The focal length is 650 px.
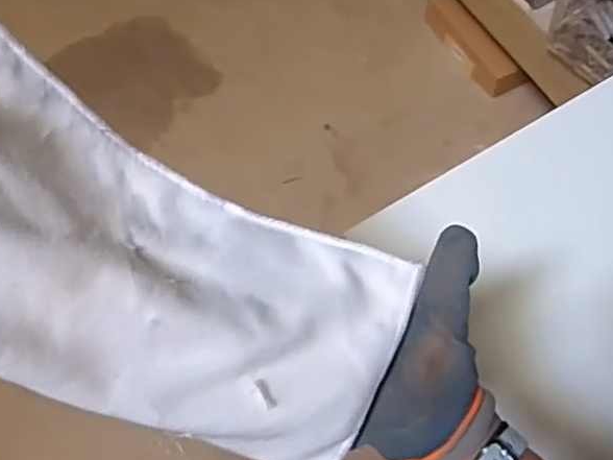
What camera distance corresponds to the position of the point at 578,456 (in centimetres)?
59.3

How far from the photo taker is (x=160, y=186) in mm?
378

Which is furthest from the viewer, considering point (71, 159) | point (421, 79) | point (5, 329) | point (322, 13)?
point (322, 13)

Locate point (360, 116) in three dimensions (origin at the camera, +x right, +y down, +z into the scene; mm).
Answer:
(143, -292, 1655)

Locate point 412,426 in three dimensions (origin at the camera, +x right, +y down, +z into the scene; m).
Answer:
(0.061, 0.111, 0.367)

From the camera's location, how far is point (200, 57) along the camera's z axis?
6.147 ft

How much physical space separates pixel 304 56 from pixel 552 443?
4.577 ft

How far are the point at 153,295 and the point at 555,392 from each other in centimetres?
43.5

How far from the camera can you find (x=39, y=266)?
323mm

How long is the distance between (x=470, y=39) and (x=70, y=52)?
1.140 m

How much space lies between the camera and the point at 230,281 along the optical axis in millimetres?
371

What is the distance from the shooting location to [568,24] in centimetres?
127.0

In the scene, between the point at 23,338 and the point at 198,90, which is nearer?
the point at 23,338

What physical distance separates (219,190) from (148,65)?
0.428 metres

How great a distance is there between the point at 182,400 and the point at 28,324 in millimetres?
78

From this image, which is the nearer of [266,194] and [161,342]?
[161,342]

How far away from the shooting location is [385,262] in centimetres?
39.1

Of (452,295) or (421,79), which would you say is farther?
(421,79)

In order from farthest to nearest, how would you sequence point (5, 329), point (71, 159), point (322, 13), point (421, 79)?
point (322, 13), point (421, 79), point (71, 159), point (5, 329)

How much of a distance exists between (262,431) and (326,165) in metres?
1.392

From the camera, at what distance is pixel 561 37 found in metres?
1.312

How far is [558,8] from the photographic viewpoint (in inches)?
50.42

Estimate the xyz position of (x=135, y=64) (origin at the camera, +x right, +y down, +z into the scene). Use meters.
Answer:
(-0.467, -0.469, 1.919)
